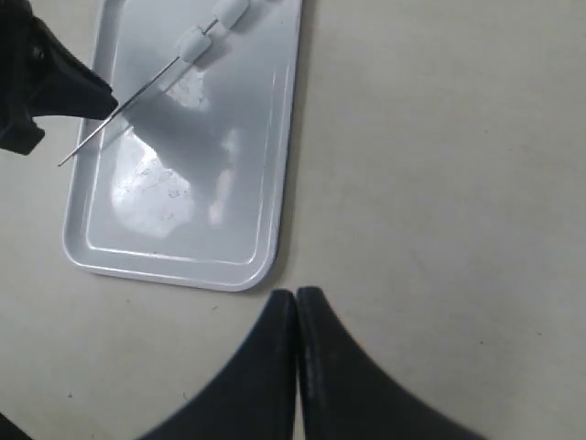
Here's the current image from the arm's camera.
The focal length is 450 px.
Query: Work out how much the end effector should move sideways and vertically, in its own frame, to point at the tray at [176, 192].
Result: 8.9 cm to the left; 4.4 cm down
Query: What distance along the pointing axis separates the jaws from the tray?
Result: 23.3 cm
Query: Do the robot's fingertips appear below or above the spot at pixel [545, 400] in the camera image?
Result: above
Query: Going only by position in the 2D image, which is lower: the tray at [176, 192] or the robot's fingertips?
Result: the robot's fingertips
